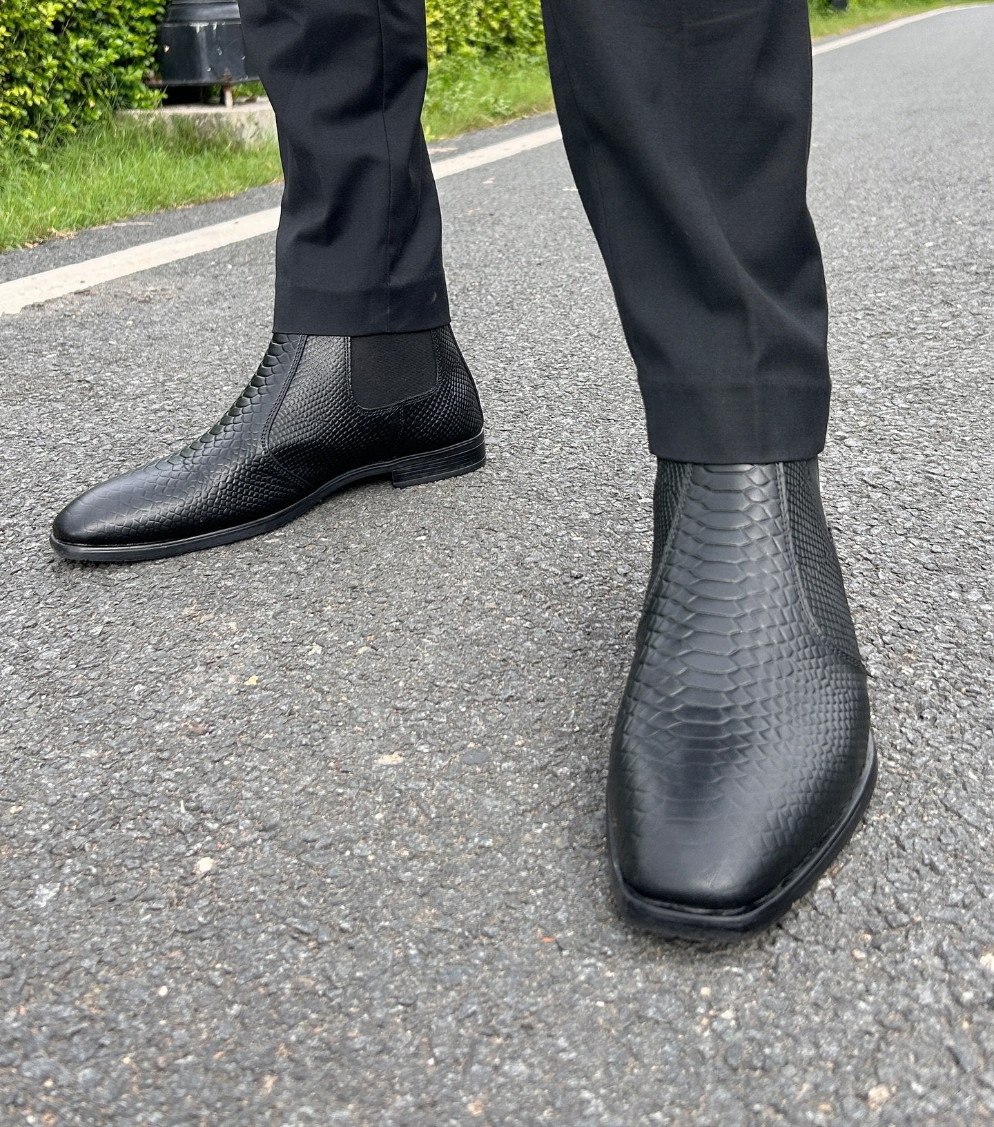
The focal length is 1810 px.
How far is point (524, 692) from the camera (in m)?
0.96
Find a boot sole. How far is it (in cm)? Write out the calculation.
Position in the image: (261, 525)
Opposite edges: (55, 552), (484, 451)
Span in pixels = sqrt((484 - 55)^2 + (552 - 451)^2) = 441 px
Real span: about 28.3 cm
Depth = focal length * real span / span in pixels = 1810 * 28.3 / 441 = 116.2 cm
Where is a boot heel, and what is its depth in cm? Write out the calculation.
Position in the image: (440, 463)
Opposite edges: (390, 479), (486, 449)
Span in pixels = sqrt((486 - 390)^2 + (479 - 449)^2) = 101 px
Real span: about 6.6 cm
Depth = focal length * real span / span in pixels = 1810 * 6.6 / 101 = 118.3 cm
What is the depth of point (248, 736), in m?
0.94
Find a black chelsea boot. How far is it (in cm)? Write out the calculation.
Position in the image: (736, 706)
Opposite edges: (716, 939), (760, 465)
Span in pixels = sqrt((760 - 716)^2 + (939 - 465)^2) = 476 px
Real span: about 22.6 cm
Depth = focal length * real span / span in pixels = 1810 * 22.6 / 476 = 85.9 cm
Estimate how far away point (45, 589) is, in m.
1.07
